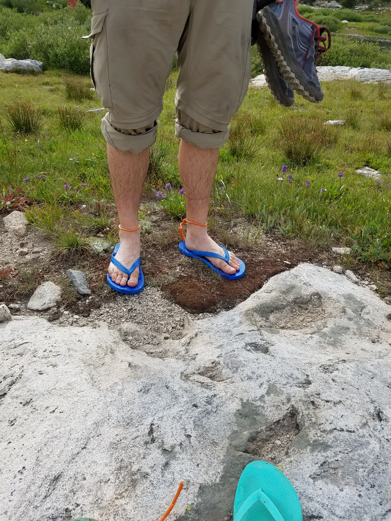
What depth would a depth sensor at the camera report for the cargo pocket?
Answer:
Looks like 4 feet.
which is larger the cargo pocket or the pants cuff located at (128, 138)
Answer:
That would be the cargo pocket.
distance camera the small gray stone located at (45, 297)
Answer:
I'd say 5 feet.
